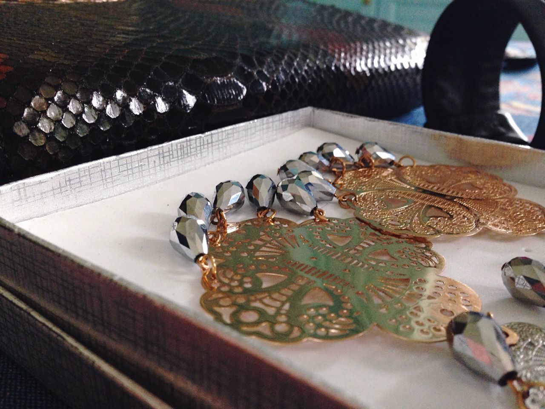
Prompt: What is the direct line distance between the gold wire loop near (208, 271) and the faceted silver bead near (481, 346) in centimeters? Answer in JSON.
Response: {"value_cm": 5}

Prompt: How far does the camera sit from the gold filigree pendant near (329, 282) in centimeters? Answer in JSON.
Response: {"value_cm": 13}

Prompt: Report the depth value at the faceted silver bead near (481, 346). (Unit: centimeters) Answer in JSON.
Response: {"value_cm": 11}

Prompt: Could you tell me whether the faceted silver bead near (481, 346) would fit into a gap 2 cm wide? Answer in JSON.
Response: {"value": true}

